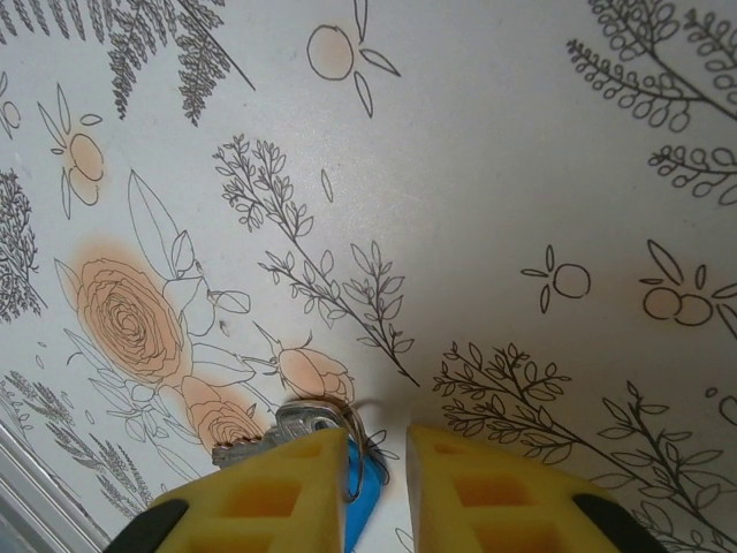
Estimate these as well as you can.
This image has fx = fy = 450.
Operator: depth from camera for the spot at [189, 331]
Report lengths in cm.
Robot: ~11.1 cm
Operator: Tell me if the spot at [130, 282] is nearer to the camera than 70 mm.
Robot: No
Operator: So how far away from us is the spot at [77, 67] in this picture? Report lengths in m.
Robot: ~0.093 m
